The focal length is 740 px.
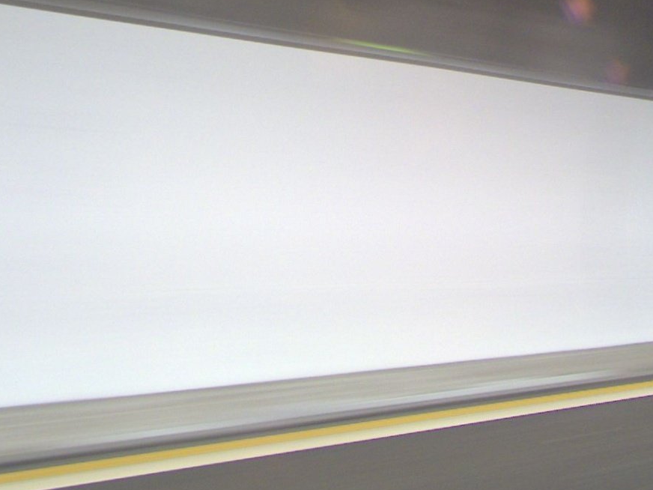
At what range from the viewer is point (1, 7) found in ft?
18.5

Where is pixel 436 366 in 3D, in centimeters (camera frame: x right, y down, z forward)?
(114, 119, 757)

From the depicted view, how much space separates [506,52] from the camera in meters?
7.94

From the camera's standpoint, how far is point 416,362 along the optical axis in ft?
25.1

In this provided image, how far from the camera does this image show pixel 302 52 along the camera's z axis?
22.4 feet

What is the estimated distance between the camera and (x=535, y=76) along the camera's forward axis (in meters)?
8.31

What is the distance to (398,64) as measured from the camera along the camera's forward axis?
7414 mm

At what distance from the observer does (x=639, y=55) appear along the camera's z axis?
890 cm

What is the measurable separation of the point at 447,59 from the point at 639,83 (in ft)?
9.91

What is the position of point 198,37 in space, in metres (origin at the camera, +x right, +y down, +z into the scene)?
(-1.10, -1.74, 6.41)

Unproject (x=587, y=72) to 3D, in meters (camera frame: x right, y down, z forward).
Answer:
(3.09, -1.96, 8.62)

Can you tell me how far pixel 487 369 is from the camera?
726 cm

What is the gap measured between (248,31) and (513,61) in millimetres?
3137

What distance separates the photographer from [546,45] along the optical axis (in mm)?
8198
